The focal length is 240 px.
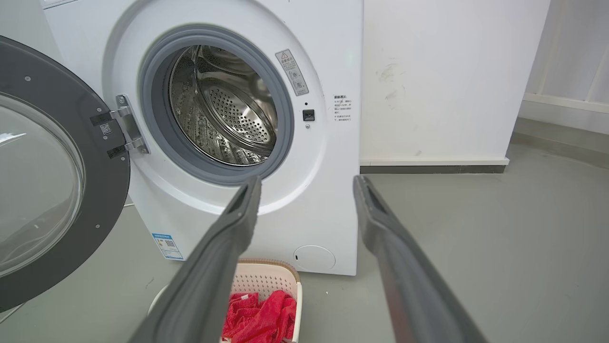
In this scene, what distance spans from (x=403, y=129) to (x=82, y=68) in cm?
104.6

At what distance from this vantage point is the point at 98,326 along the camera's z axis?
2.029 ft

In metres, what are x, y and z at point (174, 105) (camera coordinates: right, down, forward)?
(-0.319, -0.160, 0.584)

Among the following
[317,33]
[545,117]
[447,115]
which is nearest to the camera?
[317,33]

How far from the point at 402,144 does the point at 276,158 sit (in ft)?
2.417

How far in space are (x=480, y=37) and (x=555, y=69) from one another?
0.767 meters

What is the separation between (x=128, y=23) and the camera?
1.400ft

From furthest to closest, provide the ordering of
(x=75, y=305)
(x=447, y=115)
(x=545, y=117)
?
(x=545, y=117), (x=447, y=115), (x=75, y=305)

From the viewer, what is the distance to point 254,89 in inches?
32.42

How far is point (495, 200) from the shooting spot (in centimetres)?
89.1

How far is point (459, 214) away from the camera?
85.1 centimetres

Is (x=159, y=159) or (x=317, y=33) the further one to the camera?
(x=159, y=159)

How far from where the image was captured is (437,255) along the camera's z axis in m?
0.714

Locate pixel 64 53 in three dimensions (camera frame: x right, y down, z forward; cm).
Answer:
(-48.8, -23.9, 45.7)

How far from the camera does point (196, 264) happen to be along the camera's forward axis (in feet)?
0.230

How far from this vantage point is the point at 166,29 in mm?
421

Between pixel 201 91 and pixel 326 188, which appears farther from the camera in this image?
pixel 201 91

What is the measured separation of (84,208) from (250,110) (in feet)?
1.817

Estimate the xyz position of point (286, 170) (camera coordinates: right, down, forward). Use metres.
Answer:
(-0.037, 0.001, 0.530)

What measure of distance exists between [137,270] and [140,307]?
0.526ft

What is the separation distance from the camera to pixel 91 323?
0.628 metres

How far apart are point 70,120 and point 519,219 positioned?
127.8 cm
